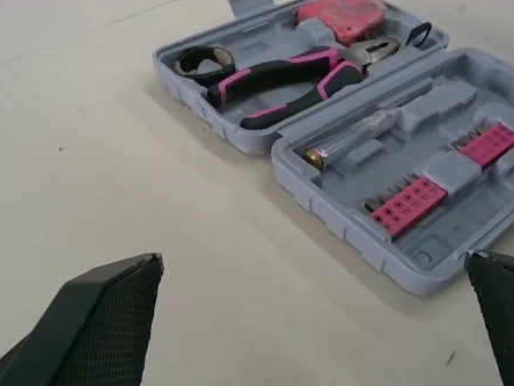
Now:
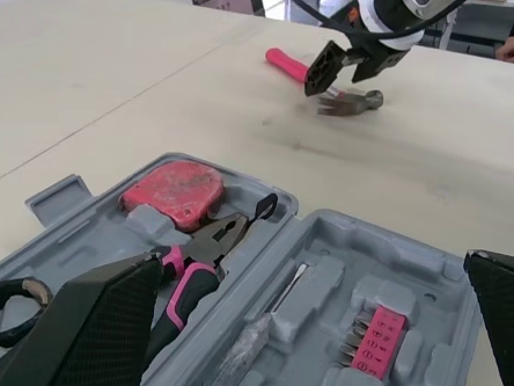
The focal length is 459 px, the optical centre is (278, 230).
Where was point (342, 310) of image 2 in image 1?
[463, 122]
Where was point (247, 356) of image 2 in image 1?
[373, 127]
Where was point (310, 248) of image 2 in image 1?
[450, 79]
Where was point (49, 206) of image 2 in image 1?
[241, 1]
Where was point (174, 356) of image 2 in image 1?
[316, 113]
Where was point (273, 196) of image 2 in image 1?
[428, 25]
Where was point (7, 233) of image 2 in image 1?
[205, 25]
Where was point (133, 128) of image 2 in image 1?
out of view
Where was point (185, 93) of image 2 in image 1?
out of view
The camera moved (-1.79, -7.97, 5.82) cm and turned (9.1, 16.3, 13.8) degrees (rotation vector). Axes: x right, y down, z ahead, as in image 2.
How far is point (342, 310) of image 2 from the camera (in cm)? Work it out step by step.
In image 1: (463, 122)
Lens distortion: small
With the camera's turn undone = (463, 122) rotated by (-9.1, -16.3, -13.8) degrees = (302, 179)
Disparity in y = 179 - 310 = -131 px
Pixels from centre = 179 - 230 = -51 px
Depth = (focal length · move down - pixels from centre · move ahead) / disparity = (459 · (-7.97) - (-51) · 5.82) / (-131) = (-3658.23 - (-296.82)) / (-131) = -3361.41 / (-131) = 25.7 cm
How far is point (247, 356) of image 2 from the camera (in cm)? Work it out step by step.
In image 1: (373, 127)
Lens distortion: small
With the camera's turn undone = (373, 127) rotated by (-9.1, -16.3, -13.8) degrees = (224, 199)
Disparity in y = 199 - 356 = -157 px
Pixels from centre = 199 - 230 = -31 px
Depth = (focal length · move down - pixels from centre · move ahead) / disparity = (459 · (-7.97) - (-31) · 5.82) / (-157) = (-3658.23 - (-180.42)) / (-157) = -3477.81 / (-157) = 22.2 cm
